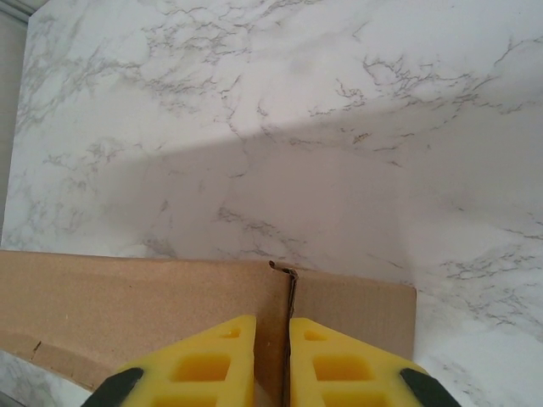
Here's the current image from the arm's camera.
Work out how far the spot at (472, 373) is from the camera's viewpoint. In cm, please. A rough figure will do.
19 centimeters
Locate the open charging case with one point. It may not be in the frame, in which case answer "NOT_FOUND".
NOT_FOUND
The spot at (321, 103) to the spot at (138, 73), how far (cm)? A rough figure will do.
28 centimeters
